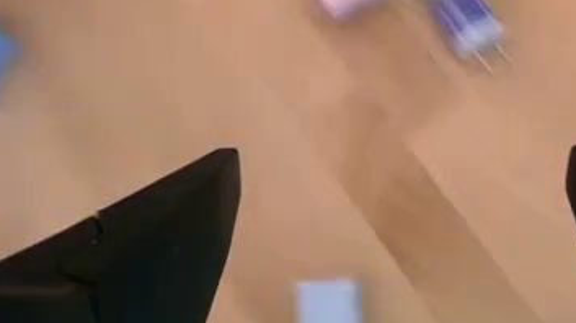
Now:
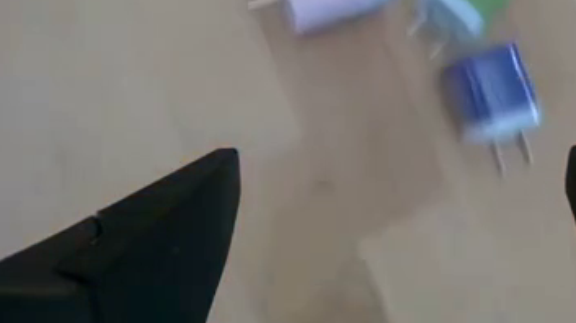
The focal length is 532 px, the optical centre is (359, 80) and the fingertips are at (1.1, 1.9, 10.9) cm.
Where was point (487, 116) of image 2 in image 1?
[465, 38]
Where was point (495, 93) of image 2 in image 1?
[468, 22]
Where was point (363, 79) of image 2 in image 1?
[384, 39]
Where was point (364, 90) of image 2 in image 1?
[387, 45]
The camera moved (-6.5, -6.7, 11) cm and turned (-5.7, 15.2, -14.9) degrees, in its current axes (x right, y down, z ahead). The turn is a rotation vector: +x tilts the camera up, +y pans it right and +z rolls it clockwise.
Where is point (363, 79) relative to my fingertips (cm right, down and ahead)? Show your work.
Match in image 1: (384, 39)
Lens distortion: small
With the camera's turn undone = (384, 39) rotated by (5.7, -15.2, 14.9) degrees = (259, -27)
Shift in y = -27 − 79 = -106 px
Pixels from centre = -27 − 80 = -107 px
Depth = (focal length × move down − pixels from centre × move ahead) ÷ shift = (532 × (-6.7) − (-107) × 11) ÷ (-106) = (-3564.4 − (-1177)) ÷ (-106) = -2387.4 ÷ (-106) = 22.5 cm
Right of the camera = (x − centre x) × depth ÷ focal length = (363 − 359) × 22.5 ÷ 532 = 0.2 cm
Down from the camera = (y − centre y) × depth ÷ focal length = (79 − 80) × 22.5 ÷ 532 = 0.0 cm
From the fingertips = (right, down, depth) − fingertips = (0.2, 0.0, 22.5) − (1.1, 1.9, 10.9) = (-0.9, -1.9, 11.6) cm
Would the fingertips close on that exact spot? no
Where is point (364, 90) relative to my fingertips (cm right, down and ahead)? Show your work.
Match in image 1: (387, 45)
Lens distortion: small
With the camera's turn undone = (387, 45) rotated by (5.7, -15.2, 14.9) degrees = (261, -20)
Shift in y = -20 − 90 = -110 px
Pixels from centre = -20 − 80 = -100 px
Depth = (focal length × move down − pixels from centre × move ahead) ÷ shift = (532 × (-6.7) − (-100) × 11) ÷ (-110) = (-3564.4 − (-1100)) ÷ (-110) = -2464.4 ÷ (-110) = 22.4 cm
Right of the camera = (x − centre x) × depth ÷ focal length = (364 − 359) × 22.4 ÷ 532 = 0.2 cm
Down from the camera = (y − centre y) × depth ÷ focal length = (90 − 80) × 22.4 ÷ 532 = 0.4 cm
From the fingertips = (right, down, depth) − fingertips = (0.2, 0.4, 22.4) − (1.1, 1.9, 10.9) = (-0.9, -1.5, 11.5) cm
Would the fingertips close on that exact spot? no
